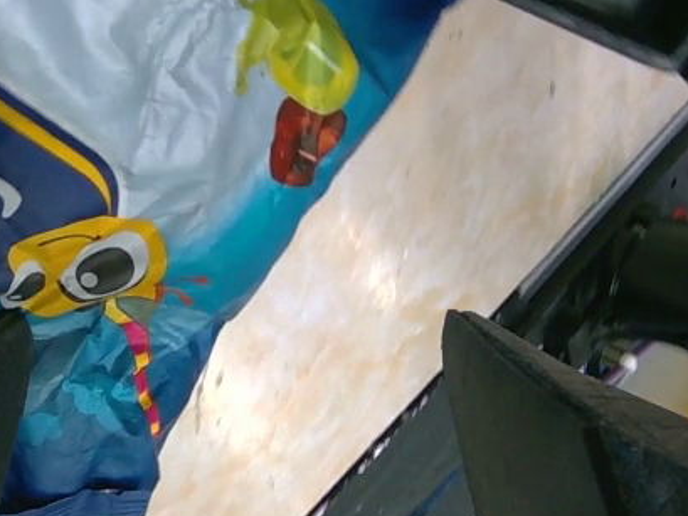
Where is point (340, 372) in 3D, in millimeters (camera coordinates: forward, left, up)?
(279, 2, -43)

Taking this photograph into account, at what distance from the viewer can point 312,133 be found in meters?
0.167

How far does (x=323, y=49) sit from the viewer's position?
0.163 m

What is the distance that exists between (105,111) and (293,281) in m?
0.127

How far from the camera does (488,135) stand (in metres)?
0.298

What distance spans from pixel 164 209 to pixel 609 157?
0.303m

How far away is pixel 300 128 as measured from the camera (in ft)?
0.534

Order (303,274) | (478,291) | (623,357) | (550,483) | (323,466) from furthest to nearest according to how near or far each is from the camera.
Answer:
(623,357), (478,291), (323,466), (303,274), (550,483)

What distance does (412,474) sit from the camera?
1.135 feet

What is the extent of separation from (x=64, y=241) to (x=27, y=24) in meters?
0.038

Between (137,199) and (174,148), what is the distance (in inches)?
0.47

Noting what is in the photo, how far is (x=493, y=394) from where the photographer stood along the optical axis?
4.82 inches

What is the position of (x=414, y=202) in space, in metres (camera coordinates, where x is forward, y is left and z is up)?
(0.276, -0.025, 0.021)

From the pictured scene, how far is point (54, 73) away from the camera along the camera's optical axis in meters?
0.111

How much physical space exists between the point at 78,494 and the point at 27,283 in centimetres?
7.3

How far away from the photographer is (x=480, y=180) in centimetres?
30.4

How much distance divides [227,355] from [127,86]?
0.405 feet

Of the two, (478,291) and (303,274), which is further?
(478,291)

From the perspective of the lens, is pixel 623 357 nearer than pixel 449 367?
No

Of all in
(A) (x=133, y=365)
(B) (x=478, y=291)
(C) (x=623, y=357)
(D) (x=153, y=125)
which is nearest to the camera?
(D) (x=153, y=125)

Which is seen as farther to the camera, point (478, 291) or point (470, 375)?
point (478, 291)

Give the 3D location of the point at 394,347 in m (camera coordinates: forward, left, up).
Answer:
(0.300, -0.019, -0.036)

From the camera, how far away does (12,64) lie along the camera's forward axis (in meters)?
0.106
